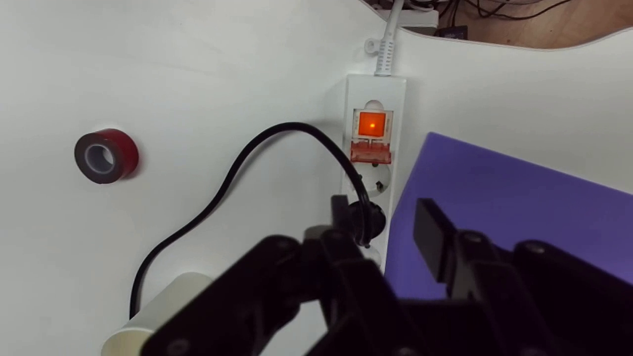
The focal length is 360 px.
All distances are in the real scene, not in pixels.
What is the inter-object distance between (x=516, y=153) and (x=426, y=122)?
0.090 meters

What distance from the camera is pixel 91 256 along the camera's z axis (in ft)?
1.385

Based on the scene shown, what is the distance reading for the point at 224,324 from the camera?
8.5 cm

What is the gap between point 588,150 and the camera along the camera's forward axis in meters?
0.334

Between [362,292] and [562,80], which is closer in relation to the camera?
[362,292]

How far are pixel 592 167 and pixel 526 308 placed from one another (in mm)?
330

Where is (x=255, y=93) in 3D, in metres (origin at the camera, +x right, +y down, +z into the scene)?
(-0.059, -0.082, 0.342)

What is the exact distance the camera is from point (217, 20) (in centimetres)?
32.5

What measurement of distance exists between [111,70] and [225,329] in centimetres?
34.8

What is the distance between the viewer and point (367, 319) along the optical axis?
79 millimetres

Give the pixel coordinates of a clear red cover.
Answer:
[370, 153]

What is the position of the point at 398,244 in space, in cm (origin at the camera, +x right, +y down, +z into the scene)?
(8.4, 6.7, 38.0)

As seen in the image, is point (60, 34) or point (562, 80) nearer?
point (562, 80)

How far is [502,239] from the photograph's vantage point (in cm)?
36.7

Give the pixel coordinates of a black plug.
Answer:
(379, 219)

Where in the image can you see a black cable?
(217, 198)

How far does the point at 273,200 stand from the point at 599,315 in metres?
0.305

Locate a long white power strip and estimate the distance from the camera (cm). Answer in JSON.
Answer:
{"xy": [376, 89], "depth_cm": 29.2}

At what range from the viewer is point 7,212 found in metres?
0.413

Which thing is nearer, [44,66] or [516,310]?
[516,310]

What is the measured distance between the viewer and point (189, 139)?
364mm
